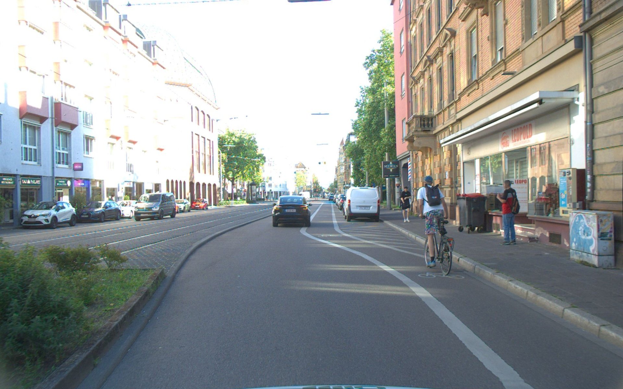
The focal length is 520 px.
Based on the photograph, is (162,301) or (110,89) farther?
(110,89)

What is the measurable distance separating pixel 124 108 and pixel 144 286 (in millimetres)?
45439

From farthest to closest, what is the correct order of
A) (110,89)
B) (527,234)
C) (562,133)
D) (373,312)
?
(110,89) > (527,234) > (562,133) > (373,312)

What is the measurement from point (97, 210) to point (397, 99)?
77.7 feet

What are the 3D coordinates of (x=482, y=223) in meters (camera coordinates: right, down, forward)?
(5.85, 1.09, 18.53)

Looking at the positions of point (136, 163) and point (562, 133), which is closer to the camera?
point (562, 133)

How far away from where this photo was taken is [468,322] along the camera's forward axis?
6.53 metres

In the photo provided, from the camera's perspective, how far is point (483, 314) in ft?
22.8

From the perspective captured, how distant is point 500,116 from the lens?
569 inches

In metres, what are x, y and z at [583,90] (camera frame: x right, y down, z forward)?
(5.88, -2.12, 11.53)

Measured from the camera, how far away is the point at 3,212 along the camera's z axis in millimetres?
29776

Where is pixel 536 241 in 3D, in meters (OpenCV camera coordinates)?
(6.08, 1.31, 14.48)

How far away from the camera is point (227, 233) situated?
2177cm

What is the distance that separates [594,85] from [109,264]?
10.2 m

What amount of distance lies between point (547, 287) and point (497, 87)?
10.2 metres

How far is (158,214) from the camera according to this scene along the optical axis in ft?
125

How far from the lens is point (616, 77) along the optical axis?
10.3m

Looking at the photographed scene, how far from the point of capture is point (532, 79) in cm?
1429

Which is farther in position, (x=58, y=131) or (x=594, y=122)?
(x=58, y=131)

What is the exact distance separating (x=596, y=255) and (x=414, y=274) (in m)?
3.49

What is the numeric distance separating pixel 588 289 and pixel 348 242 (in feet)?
33.5

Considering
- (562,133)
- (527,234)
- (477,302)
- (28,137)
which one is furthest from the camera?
(28,137)

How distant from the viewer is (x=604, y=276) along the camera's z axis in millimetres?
8969
